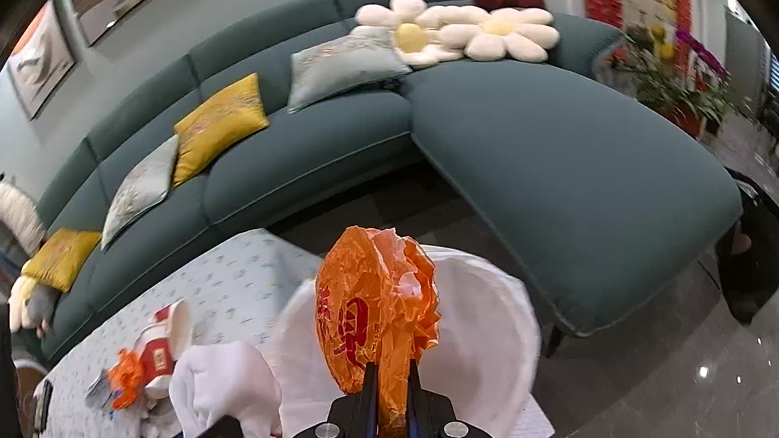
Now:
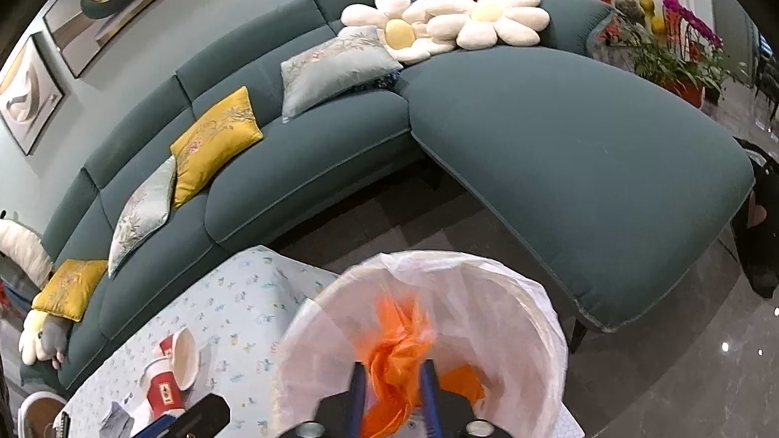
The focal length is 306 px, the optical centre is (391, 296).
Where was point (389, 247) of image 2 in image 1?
hidden
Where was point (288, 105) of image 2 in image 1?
[295, 97]
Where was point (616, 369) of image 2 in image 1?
[589, 377]
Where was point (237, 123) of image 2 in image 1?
[243, 108]
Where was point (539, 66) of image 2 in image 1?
[543, 83]
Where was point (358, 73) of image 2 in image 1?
[366, 73]
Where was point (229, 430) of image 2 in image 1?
[220, 398]
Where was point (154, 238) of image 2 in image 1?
[150, 214]
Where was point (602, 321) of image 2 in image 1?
[576, 325]
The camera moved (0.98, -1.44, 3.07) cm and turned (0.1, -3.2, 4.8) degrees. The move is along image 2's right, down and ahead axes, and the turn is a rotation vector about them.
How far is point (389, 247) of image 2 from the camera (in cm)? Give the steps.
In image 1: hidden, so can't triangulate
Depth by eye ≈ 98.8 cm
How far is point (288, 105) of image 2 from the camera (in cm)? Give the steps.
In image 1: (295, 97)
Lens distortion: too large to triangulate
Depth by eye ≈ 85.7 cm
